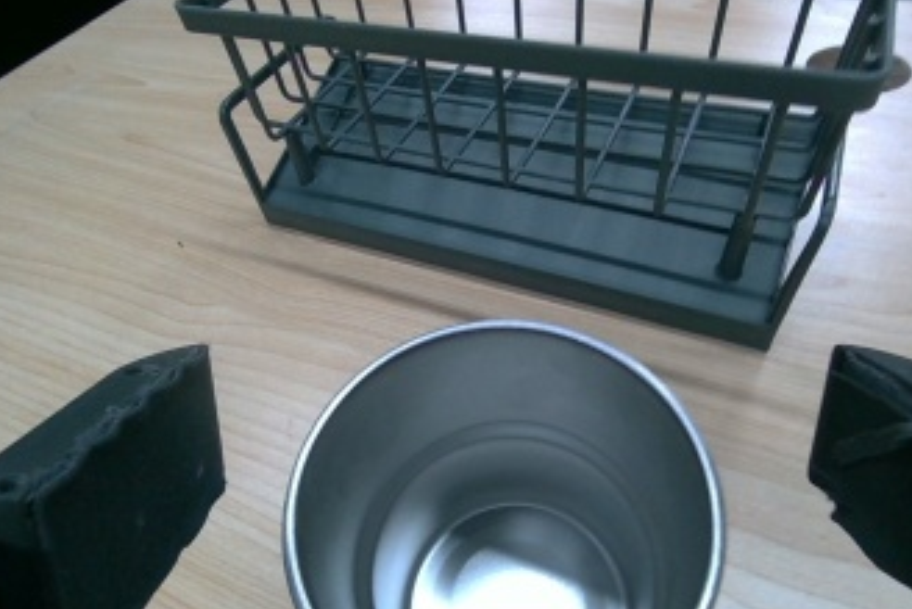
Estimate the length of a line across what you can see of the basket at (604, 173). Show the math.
True size ≈ 23.5 cm
Edges: (243, 171), (838, 171)
Apparent size = 838 - 243 = 595 px
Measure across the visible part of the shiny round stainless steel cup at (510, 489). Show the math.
True size ≈ 7.7 cm
Edges: (290, 489), (718, 489)
Apparent size = 718 - 290 = 428 px
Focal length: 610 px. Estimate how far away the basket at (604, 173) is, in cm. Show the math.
Depth = focal length × true size / apparent size = 610 × 23.5 / 595 = 24.1 cm
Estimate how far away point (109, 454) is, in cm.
6.3
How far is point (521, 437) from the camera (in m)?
0.15
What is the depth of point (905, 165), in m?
0.27
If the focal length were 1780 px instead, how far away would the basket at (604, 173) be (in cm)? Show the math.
Depth = focal length × true size / apparent size = 1780 × 23.5 / 595 = 70.3 cm
